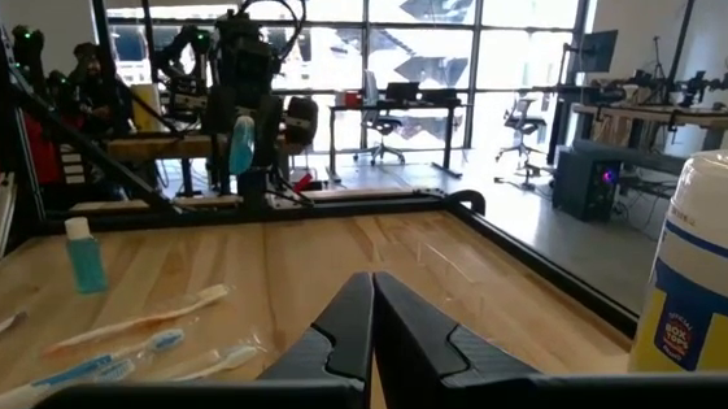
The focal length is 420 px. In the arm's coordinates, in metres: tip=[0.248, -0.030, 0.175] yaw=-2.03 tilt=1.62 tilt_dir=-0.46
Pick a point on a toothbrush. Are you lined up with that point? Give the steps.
Toothbrush: at (22, 395)
Where the gripper would land, going straight down: below the picture
Error right in the picture ≈ -0.266 m
Error up in the picture ≈ 0.172 m
Picture right, in the arm's axes = (cos(yaw), sin(yaw)) = (cos(-2.03), sin(-2.03)) = (-0.443, -0.896)
Picture up, in the arm's axes = (-sin(yaw), cos(yaw)) = (0.896, -0.443)
Move = error right × picture right + error up × picture up = -0.266 × (-0.443, -0.896) + 0.172 × (0.896, -0.443) = (0.272, 0.162) m
New position = tip + move = (0.248, -0.030) + (0.272, 0.162) = (0.520, 0.132) m
Distance to move = √(0.272² + 0.162²) = 0.317 m
Lined up (within 0.02 m)? 0.317 ≥ 0.02, so no
